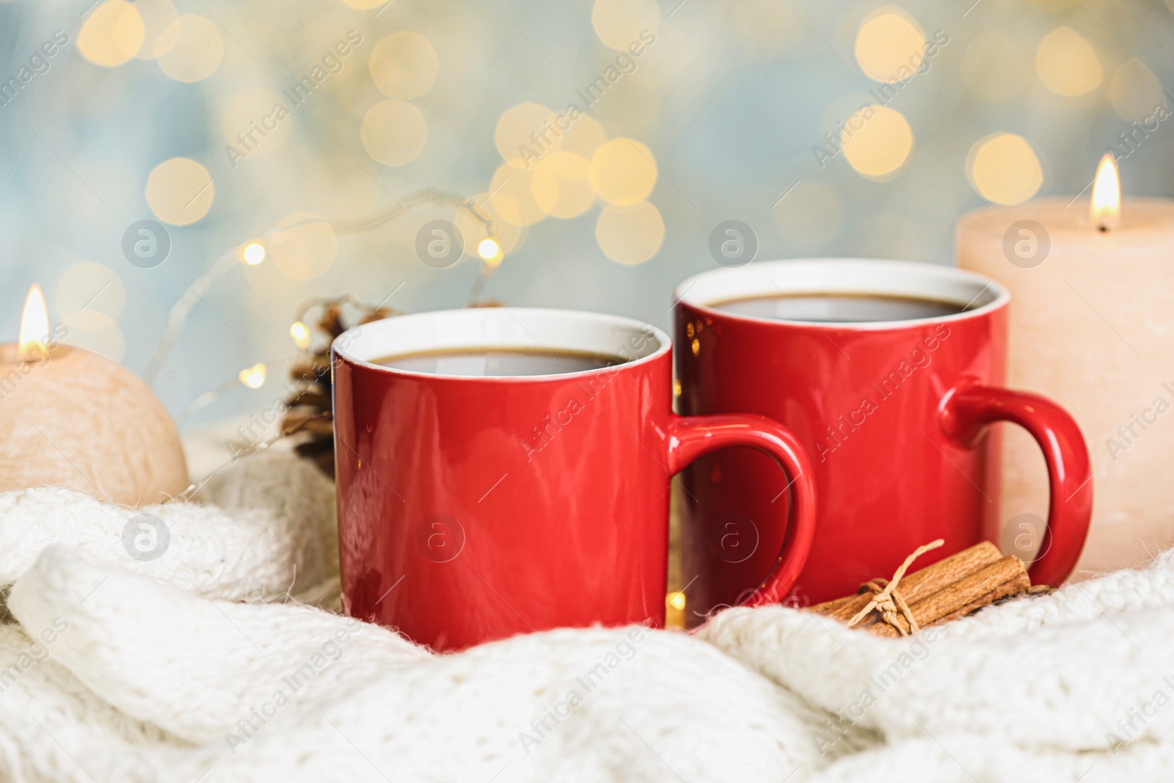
> Width across the mug handle at (1056, 454), please. Give it in centimetres. No need to be exact. Say it as you would aloud.
Three centimetres
> So how far away from us is the pine cone at (320, 387) in this picture? Give it in centimetres. No need to be exact. Say it as you would aloud.
Fifty-seven centimetres
> Work out how long the shorter red mug at (522, 477) is. Give it in centimetres. No need to be exact. Say it as you would aloud.
Twelve centimetres
> What is the real-world size of the hot brown drink at (839, 307) at its longest? Give it in centimetres. No need to be exact. Say it as you would aloud.
Seven centimetres
